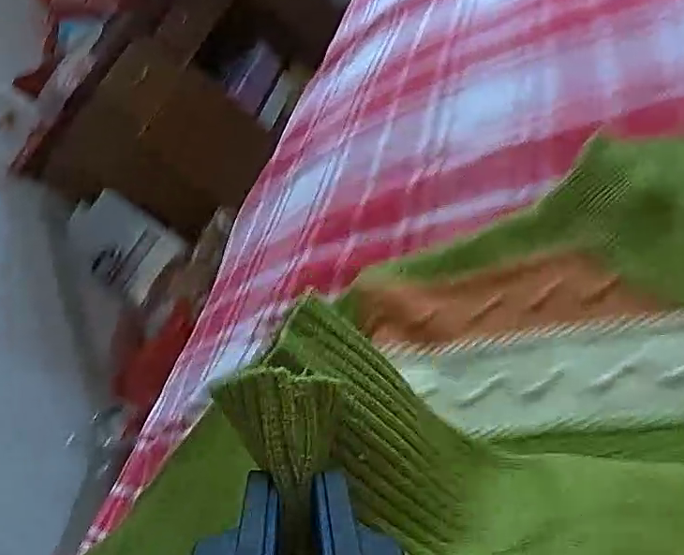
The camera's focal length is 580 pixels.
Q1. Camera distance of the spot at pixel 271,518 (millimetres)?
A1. 99 mm

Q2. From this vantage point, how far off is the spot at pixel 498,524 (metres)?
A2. 0.170 m

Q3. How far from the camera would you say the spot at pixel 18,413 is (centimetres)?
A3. 148.5 cm

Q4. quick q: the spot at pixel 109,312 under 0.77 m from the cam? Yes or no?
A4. no

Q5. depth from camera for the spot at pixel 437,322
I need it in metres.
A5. 0.250 m

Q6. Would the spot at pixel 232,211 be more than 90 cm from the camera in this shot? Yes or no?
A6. yes

